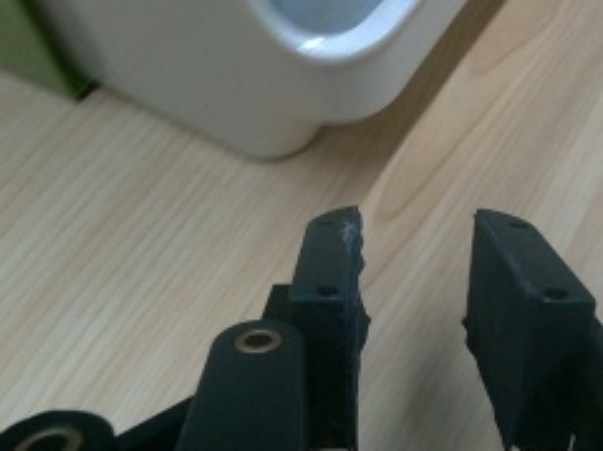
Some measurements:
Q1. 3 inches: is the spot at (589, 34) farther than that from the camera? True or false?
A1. True.

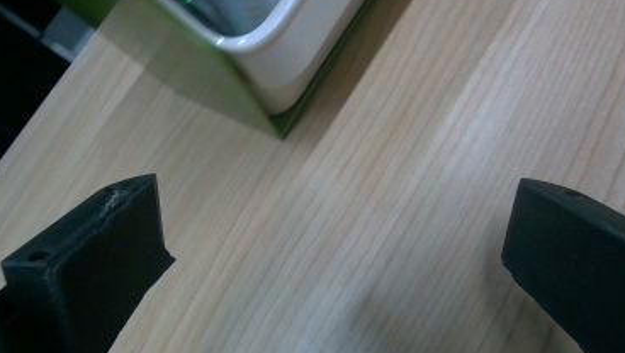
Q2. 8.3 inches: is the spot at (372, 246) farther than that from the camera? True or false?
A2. False.

